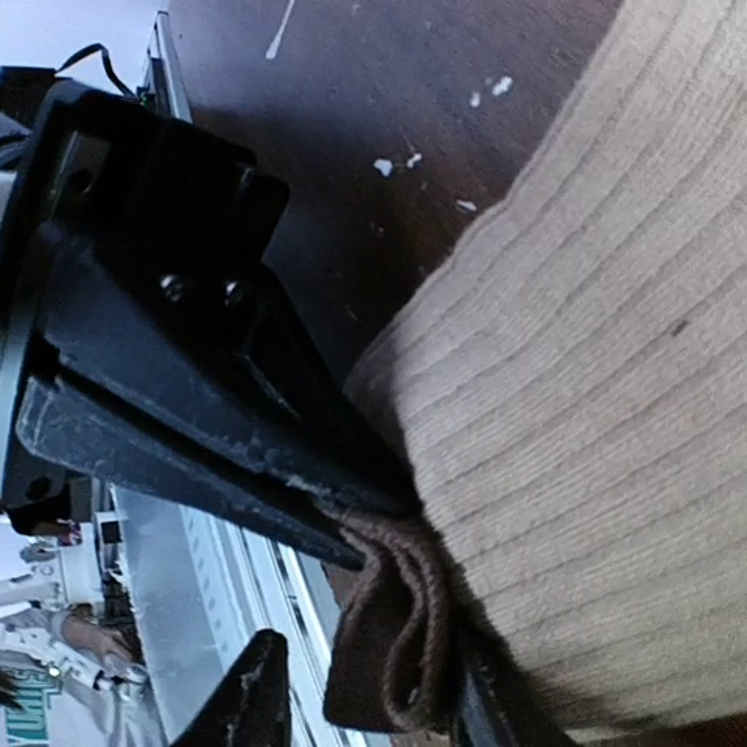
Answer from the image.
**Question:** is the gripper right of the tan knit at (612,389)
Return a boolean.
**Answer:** False

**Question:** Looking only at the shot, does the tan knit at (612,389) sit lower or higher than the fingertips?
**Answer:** Higher

